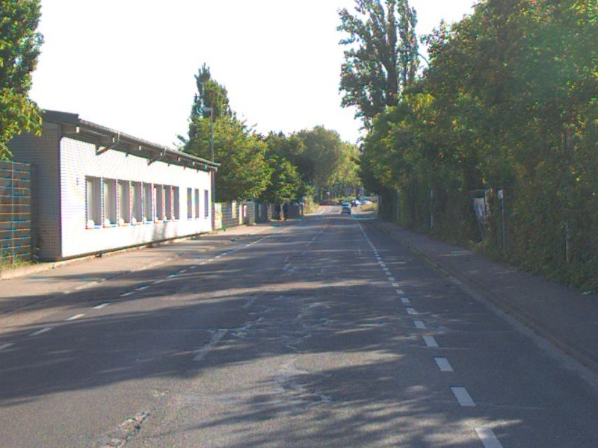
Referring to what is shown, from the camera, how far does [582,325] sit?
1458cm

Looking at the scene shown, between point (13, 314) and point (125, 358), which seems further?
point (13, 314)

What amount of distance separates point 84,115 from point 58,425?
1001 inches

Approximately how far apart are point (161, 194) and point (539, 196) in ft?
87.1

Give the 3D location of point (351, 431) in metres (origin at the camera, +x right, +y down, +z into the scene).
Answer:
(0.36, 1.33, 8.11)

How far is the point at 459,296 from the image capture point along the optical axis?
19885mm

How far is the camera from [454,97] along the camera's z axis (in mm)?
34831

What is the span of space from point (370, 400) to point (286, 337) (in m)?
4.37

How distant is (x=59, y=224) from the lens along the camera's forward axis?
3275 centimetres

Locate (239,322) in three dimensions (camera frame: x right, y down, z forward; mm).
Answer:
(-756, 1198, 15608)

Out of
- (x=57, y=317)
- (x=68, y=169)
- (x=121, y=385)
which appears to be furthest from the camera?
(x=68, y=169)

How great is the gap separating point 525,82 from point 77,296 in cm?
916

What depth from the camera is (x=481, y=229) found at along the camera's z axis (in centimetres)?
4366

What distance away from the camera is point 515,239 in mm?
30685

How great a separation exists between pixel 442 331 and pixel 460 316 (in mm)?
2010

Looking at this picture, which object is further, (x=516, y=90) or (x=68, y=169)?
(x=68, y=169)

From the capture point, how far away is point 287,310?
677 inches

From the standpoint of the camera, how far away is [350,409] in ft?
29.8

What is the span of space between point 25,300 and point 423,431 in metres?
14.3

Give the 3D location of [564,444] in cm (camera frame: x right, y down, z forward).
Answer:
(169, 134, 764)

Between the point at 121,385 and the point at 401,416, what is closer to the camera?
the point at 401,416

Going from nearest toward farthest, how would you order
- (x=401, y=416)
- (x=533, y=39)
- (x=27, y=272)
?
(x=401, y=416) < (x=533, y=39) < (x=27, y=272)

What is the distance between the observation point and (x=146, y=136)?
43.6 meters
